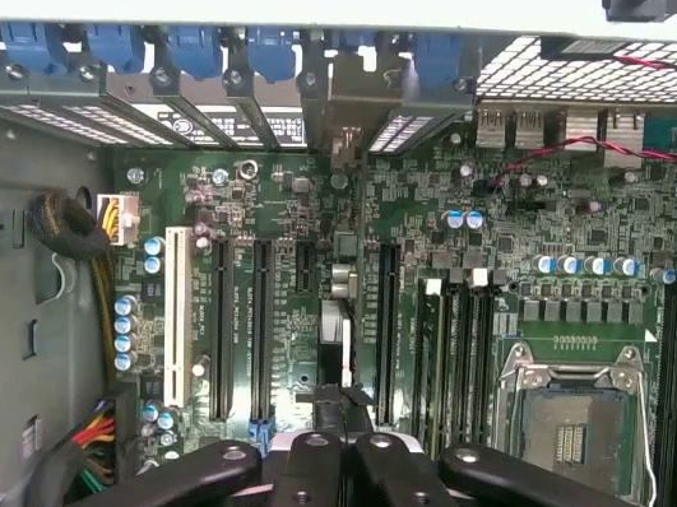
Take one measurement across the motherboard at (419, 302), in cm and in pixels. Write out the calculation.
Physical span: about 27.6 cm
Opposite edges: (116, 276), (664, 324)
Span in pixels = sqrt((664 - 116)^2 + (324 - 276)^2) = 550 px
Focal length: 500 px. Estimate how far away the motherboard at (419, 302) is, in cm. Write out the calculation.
Depth = focal length * physical span / span in pixels = 500 * 27.6 / 550 = 25.1 cm
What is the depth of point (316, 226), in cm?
24.9
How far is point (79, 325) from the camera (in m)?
0.23
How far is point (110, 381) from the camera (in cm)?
25.2
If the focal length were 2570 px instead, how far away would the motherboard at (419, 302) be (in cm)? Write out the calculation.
Depth = focal length * physical span / span in pixels = 2570 * 27.6 / 550 = 129.0 cm
